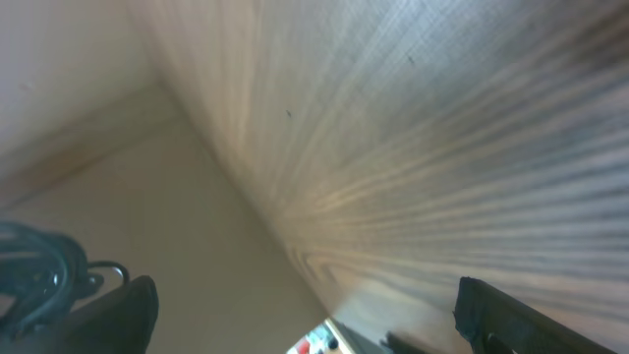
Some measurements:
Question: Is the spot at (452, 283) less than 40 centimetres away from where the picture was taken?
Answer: yep

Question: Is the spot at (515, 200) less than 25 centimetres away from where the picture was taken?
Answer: yep

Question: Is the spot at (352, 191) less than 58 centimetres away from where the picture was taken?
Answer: yep

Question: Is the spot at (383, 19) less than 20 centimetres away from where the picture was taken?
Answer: yep

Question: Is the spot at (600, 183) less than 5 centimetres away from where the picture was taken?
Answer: nope

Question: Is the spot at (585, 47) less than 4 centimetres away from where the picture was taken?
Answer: nope

